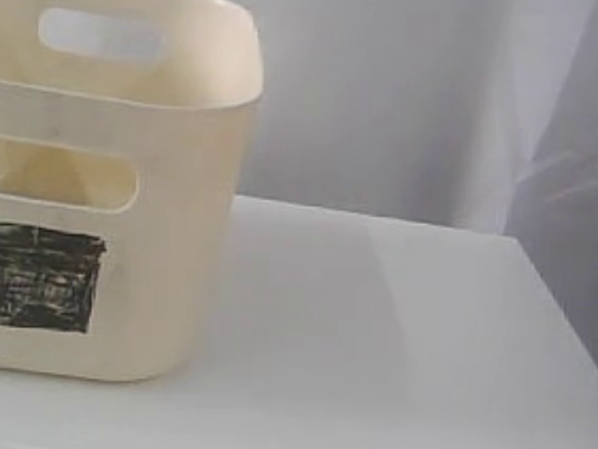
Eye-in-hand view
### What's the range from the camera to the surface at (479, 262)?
0.765 meters

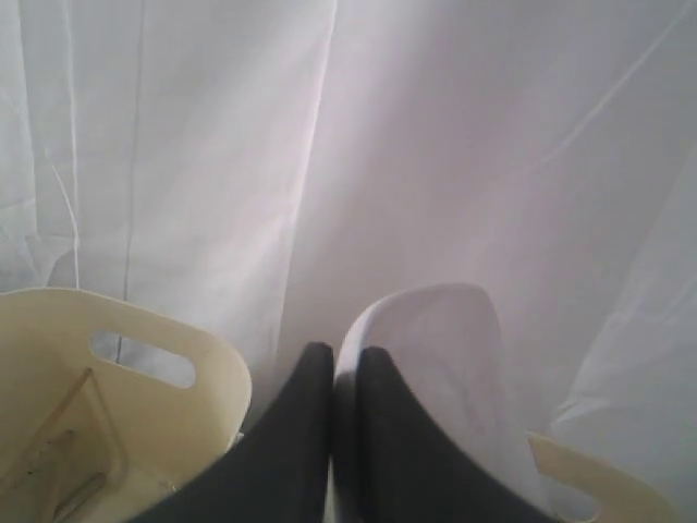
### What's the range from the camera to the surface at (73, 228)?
0.510 meters

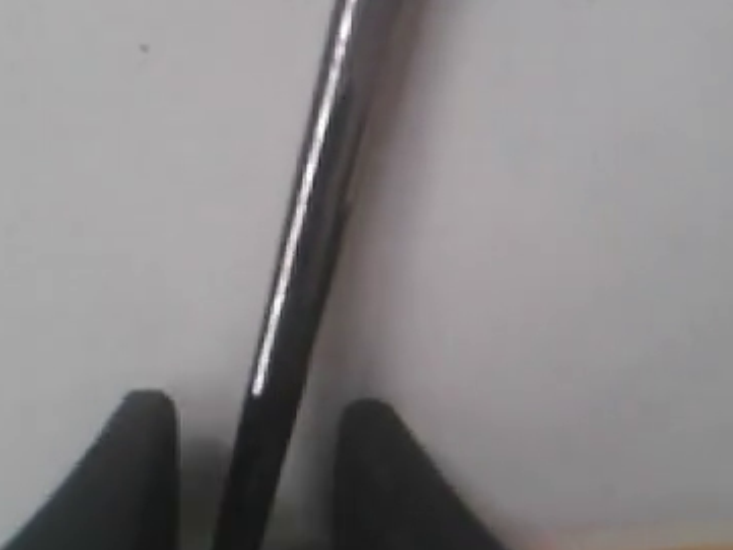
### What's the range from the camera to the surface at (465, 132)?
0.124 meters

